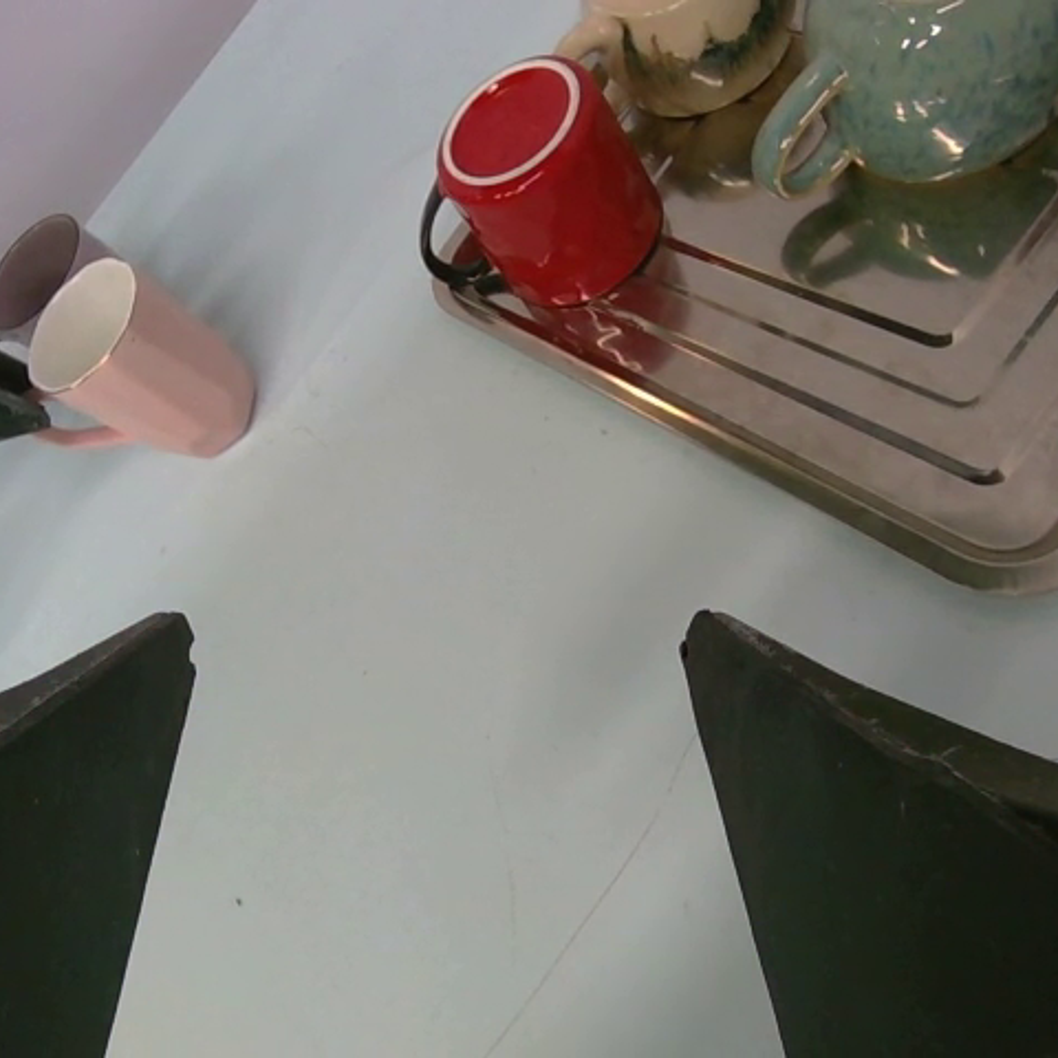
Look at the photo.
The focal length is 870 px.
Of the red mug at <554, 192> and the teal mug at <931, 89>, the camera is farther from the red mug.
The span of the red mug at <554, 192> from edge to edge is 4.5 in.
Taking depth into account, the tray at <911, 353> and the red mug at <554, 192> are 6.5 in apart.
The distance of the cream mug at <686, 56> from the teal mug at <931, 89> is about 4.8 in.
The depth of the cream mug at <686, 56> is 15.8 in.
